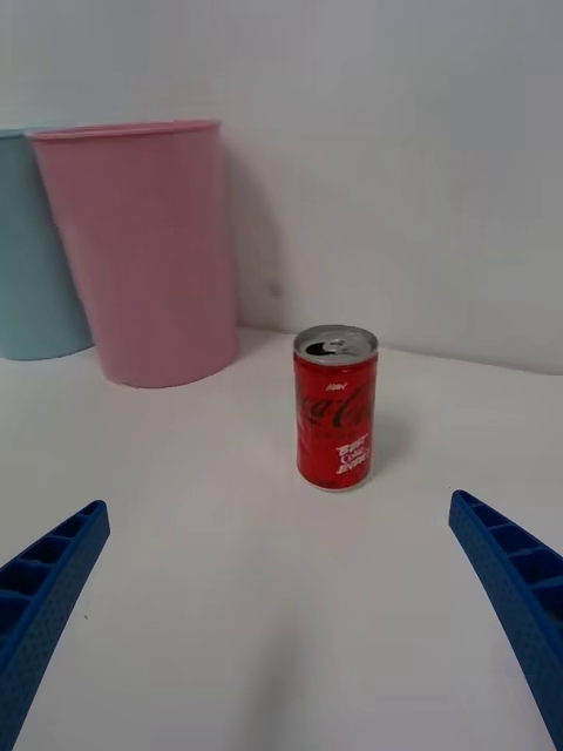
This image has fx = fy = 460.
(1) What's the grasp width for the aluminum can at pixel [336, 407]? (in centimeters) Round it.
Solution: 5 cm
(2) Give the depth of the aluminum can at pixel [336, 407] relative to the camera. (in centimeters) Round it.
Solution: 28 cm
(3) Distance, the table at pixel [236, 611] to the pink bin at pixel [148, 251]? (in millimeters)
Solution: 279 mm
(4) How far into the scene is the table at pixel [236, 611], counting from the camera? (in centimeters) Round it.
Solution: 24 cm
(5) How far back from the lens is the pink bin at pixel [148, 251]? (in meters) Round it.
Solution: 0.38 m
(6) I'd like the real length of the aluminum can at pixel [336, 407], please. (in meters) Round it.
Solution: 0.11 m
